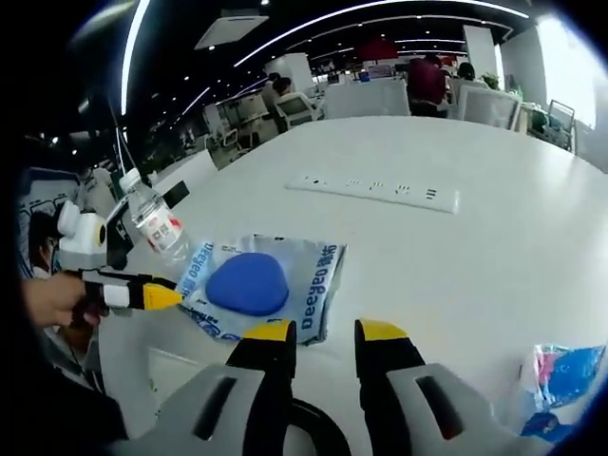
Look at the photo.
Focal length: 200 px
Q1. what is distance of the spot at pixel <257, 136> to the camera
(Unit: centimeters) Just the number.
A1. 389.0

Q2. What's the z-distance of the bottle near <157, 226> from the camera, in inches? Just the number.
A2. 7.6

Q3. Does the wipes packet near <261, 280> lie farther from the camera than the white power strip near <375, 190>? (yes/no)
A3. No

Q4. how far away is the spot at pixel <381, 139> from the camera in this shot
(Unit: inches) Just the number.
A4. 20.3

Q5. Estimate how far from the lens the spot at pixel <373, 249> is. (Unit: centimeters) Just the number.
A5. 22.5

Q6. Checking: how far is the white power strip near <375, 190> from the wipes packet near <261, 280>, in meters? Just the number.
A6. 0.225

